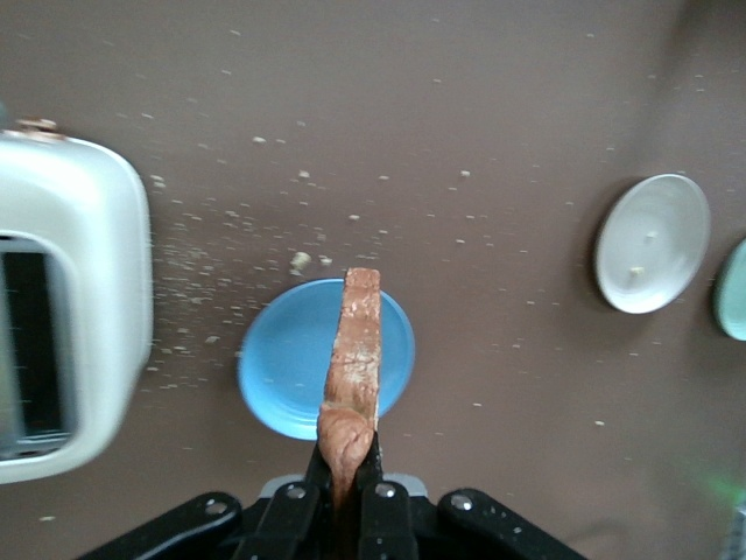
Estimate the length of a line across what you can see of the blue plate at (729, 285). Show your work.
True size ~ 13.4 cm
Edges: (730, 256), (730, 335)
Size in pixels = 335 - 256 = 79 px
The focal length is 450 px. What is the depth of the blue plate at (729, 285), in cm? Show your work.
Distance from the camera = focal length * true size / size in pixels = 450 * 13.4 / 79 = 76.3 cm
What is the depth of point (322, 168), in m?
0.464
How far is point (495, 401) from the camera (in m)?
0.639
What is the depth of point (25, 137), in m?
0.311
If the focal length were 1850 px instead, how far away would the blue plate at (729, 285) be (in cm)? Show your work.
Distance from the camera = focal length * true size / size in pixels = 1850 * 13.4 / 79 = 313.8 cm
